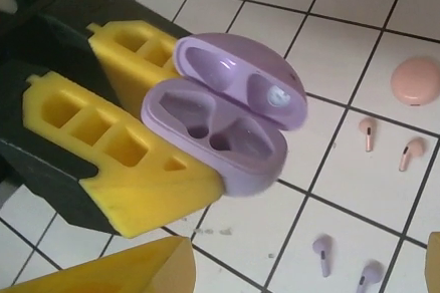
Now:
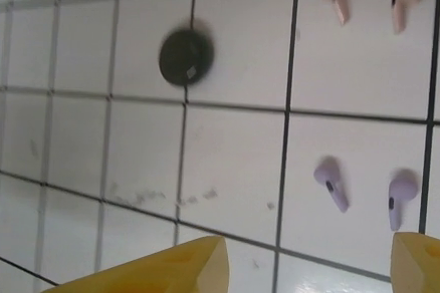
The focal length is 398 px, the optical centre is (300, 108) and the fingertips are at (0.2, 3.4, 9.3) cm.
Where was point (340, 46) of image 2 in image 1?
[360, 164]
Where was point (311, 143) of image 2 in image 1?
[318, 222]
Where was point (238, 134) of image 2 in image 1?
[265, 196]
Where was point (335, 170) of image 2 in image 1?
[329, 246]
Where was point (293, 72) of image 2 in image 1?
[322, 169]
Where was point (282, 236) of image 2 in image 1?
[271, 281]
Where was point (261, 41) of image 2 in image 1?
[306, 139]
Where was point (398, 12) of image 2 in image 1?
[405, 158]
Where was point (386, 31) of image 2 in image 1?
[393, 167]
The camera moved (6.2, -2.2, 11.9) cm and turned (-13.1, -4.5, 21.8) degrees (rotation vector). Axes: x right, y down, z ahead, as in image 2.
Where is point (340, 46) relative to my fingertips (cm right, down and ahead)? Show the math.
In image 1: (360, 164)
Lens distortion: small
With the camera's turn undone = (360, 164) rotated by (13.1, 4.5, -21.8) degrees = (391, 42)
Disparity in x = 391 − 340 = 51 px
Pixels from centre = 391 − 300 = 91 px
Depth = (focal length × move right − pixels from centre × move ahead) ÷ disparity = (398 × 6.2 − 91 × 11.9) ÷ 51 = (2467.6 − 1082.9) ÷ 51 = 1384.7 ÷ 51 = 27.2 cm
Right of the camera = (x − centre x) × depth ÷ focal length = (340 − 300) × 27.2 ÷ 398 = 2.7 cm
Down from the camera = (y − centre y) × depth ÷ focal length = (46 − 108) × 27.2 ÷ 398 = -4.2 cm
From the fingertips = (right, down, depth) − fingertips = (2.7, -4.2, 27.2) − (0.2, 3.4, 9.3) = (2.5, -7.6, 17.9) cm
Between the fingers? no
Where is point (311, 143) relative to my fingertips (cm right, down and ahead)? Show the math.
In image 1: (318, 222)
Lens distortion: small
With the camera's turn undone = (318, 222) rotated by (13.1, 4.5, -21.8) degrees = (371, 111)
Disparity in x = 371 − 311 = 60 px
Pixels from centre = 371 − 300 = 71 px
Depth = (focal length × move right − pixels from centre × move ahead) ÷ disparity = (398 × 6.2 − 71 × 11.9) ÷ 60 = (2467.6 − 844.9) ÷ 60 = 1622.7 ÷ 60 = 27.0 cm
Right of the camera = (x − centre x) × depth ÷ focal length = (311 − 300) × 27.0 ÷ 398 = 0.7 cm
Down from the camera = (y − centre y) × depth ÷ focal length = (143 − 108) × 27.0 ÷ 398 = 2.4 cm
From the fingertips = (right, down, depth) − fingertips = (0.7, 2.4, 27.0) − (0.2, 3.4, 9.3) = (0.5, -1.0, 17.7) cm
Between the fingers? no
